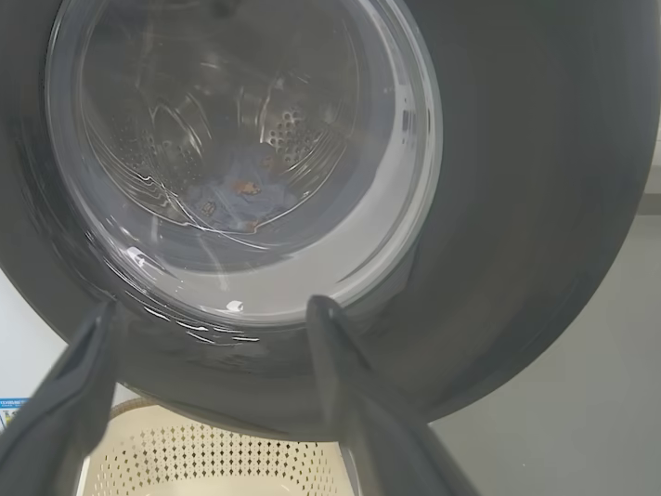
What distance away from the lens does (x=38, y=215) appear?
34.5 cm

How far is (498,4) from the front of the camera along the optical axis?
23.3 centimetres

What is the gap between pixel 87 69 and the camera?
331mm

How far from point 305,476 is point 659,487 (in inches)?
17.84

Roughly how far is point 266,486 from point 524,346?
0.404 metres

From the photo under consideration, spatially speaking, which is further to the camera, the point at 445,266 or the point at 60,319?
the point at 60,319

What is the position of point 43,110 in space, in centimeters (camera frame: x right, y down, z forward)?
(-22.7, -11.0, 31.9)

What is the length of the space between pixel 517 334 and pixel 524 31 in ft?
0.553

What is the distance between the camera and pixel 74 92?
1.099ft

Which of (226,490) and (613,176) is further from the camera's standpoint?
(226,490)

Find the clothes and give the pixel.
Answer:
(238, 193)

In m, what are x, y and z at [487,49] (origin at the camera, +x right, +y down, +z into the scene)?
(0.079, -0.101, 0.247)

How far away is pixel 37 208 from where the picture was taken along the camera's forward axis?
342mm

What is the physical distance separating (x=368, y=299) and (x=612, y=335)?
30.53 inches

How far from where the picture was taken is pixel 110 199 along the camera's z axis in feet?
1.272

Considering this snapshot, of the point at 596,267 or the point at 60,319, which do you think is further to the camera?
the point at 60,319

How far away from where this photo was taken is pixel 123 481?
492 mm

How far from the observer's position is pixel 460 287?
1.005 ft
